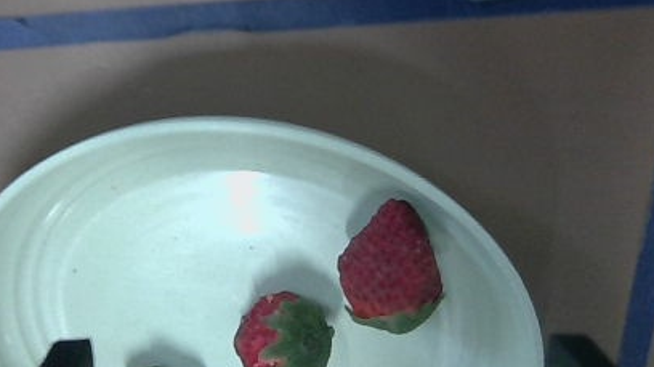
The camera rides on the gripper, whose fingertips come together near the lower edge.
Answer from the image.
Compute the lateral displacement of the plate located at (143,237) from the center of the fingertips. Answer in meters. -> 0.053 meters to the left.
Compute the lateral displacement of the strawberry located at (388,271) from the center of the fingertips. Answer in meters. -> 0.022 meters to the right.
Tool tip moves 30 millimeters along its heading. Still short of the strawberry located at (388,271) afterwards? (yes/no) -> Yes.
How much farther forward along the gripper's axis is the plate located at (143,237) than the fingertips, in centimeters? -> 9.0 centimeters.
